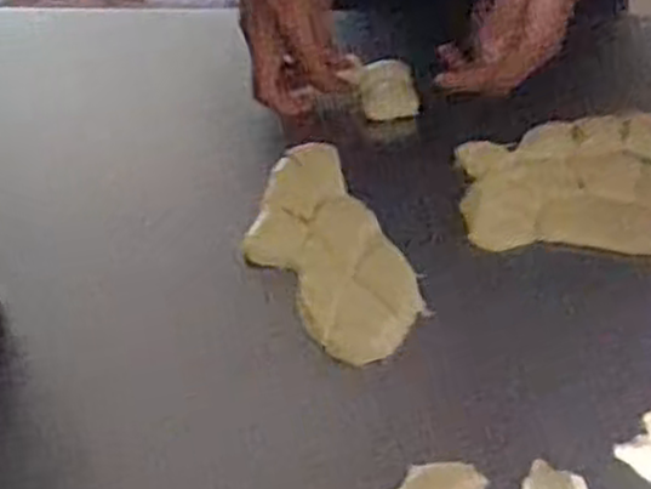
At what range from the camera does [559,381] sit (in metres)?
0.764

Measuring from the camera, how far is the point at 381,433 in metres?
0.783

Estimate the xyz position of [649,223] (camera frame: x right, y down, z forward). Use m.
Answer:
(0.232, -0.015, 0.672)

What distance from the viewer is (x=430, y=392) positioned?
791 millimetres

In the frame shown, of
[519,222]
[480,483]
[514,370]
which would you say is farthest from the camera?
[514,370]

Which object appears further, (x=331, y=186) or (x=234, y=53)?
(x=234, y=53)

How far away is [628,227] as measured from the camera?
67.2cm

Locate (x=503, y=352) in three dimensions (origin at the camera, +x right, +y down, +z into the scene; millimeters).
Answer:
(148, 90, 782)

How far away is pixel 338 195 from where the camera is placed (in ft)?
2.247

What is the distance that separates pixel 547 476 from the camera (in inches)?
21.53

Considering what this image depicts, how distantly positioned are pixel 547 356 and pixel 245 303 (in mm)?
254

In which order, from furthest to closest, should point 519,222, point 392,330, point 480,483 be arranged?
point 519,222
point 392,330
point 480,483

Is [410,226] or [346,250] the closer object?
[346,250]

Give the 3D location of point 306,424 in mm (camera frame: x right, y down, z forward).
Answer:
(-16, 150, 787)

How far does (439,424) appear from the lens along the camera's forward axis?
30.85 inches

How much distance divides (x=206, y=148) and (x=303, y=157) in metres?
0.123

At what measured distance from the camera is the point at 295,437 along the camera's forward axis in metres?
0.785

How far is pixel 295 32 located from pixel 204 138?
0.450 ft

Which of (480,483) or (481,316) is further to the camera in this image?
(481,316)

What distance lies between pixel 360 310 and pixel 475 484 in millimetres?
138

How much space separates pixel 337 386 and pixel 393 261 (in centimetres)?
18.5

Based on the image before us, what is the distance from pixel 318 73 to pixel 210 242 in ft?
0.580

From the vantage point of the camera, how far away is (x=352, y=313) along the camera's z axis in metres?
0.617
